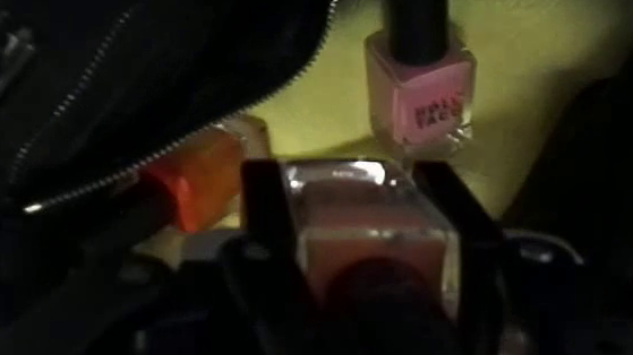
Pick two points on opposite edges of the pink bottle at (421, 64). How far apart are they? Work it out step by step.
True span ~ 3.3 cm
Endpoints: (367, 67), (476, 62)
Span in pixels = sqrt((476 - 367)**2 + (67 - 62)**2) = 109 px
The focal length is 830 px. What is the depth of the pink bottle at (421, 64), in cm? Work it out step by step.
Depth = focal length * true span / span in pixels = 830 * 3.3 / 109 = 25.1 cm
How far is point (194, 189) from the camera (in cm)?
27.4
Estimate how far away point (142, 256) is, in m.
0.12
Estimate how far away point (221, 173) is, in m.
0.28
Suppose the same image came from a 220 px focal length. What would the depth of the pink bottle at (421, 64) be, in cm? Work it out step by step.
Depth = focal length * true span / span in pixels = 220 * 3.3 / 109 = 6.7 cm
